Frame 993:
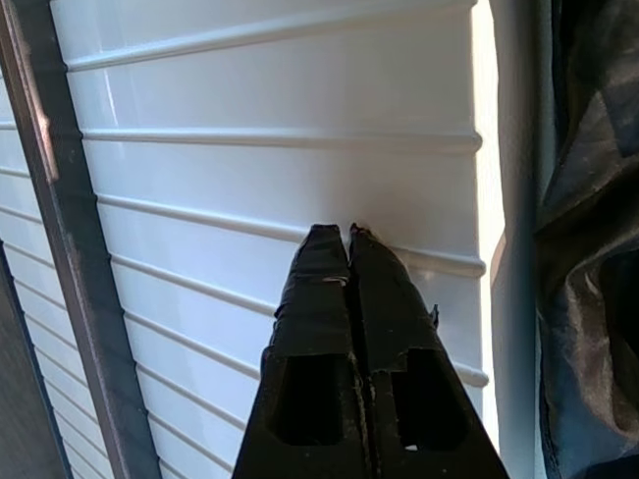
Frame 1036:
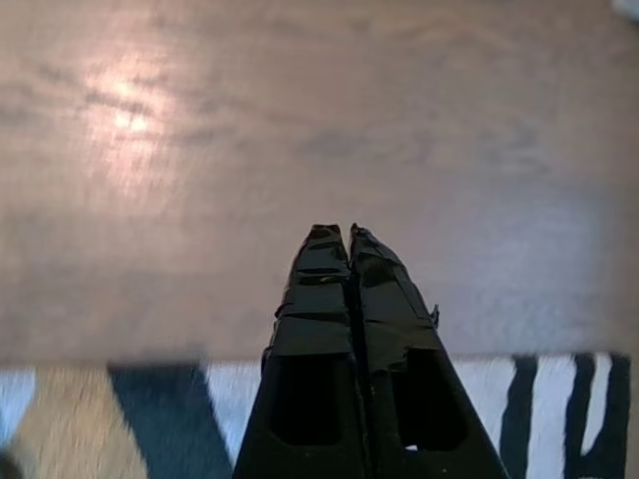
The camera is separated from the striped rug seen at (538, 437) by 74.1 cm.
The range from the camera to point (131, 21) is 60.5 cm.
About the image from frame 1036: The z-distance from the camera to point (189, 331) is 62.1 cm.
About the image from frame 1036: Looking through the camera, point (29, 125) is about 58.1 cm away.
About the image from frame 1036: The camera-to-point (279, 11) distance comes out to 64.4 cm.
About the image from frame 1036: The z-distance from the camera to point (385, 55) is 67.5 cm.
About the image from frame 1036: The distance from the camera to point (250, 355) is 63.7 cm.
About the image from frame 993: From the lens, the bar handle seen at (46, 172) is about 21.8 cm away.
